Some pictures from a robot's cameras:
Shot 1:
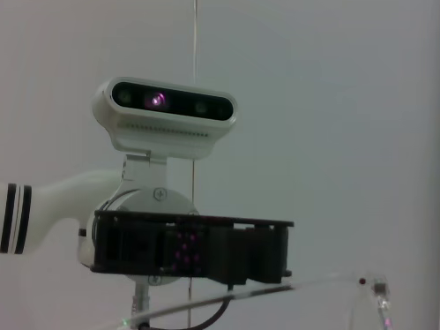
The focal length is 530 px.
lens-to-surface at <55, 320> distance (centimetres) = 74.3
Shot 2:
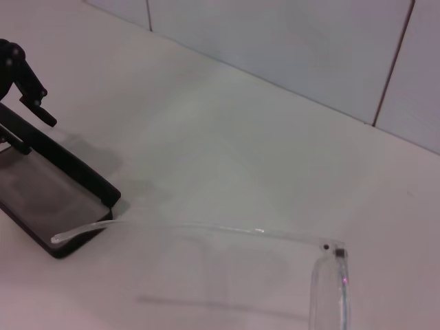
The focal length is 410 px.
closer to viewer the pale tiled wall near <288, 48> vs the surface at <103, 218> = surface at <103, 218>
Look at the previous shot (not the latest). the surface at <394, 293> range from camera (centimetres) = 80.5
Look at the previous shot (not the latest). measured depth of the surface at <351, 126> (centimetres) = 77.3
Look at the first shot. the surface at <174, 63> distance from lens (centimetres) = 73.4
